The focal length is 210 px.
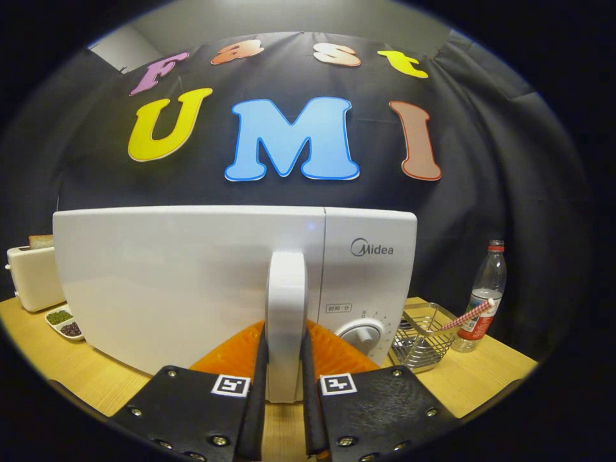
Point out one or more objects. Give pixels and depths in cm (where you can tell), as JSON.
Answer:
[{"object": "wooden table", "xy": [82, 378]}, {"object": "upright white handle", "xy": [286, 289], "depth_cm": 10.9}, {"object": "white toaster", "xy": [34, 276]}, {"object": "round knob", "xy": [361, 333], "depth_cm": 13.6}, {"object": "water bottle", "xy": [483, 295]}, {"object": "control panel", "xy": [371, 269], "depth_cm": 14.4}]

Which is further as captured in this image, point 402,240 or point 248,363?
point 402,240

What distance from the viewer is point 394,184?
0.49 meters

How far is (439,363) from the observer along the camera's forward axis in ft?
0.72

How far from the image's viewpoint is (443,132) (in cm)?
48.9

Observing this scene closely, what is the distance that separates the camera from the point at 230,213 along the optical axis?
0.435ft

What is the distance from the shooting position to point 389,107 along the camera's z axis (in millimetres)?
479

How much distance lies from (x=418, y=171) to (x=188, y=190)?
0.60 metres

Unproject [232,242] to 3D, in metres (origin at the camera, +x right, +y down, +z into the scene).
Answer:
(-0.050, 0.009, 0.134)

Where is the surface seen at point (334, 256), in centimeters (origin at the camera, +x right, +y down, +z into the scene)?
(1.8, 2.0, 14.0)

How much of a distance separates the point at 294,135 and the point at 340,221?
42.7cm

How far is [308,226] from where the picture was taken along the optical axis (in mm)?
137

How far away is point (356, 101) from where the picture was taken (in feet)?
1.56

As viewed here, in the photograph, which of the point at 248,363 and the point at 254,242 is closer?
the point at 248,363

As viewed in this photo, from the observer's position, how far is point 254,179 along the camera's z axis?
472mm

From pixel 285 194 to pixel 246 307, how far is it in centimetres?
37.5

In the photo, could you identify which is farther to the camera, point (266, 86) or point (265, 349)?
point (266, 86)

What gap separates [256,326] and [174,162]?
21.65 inches
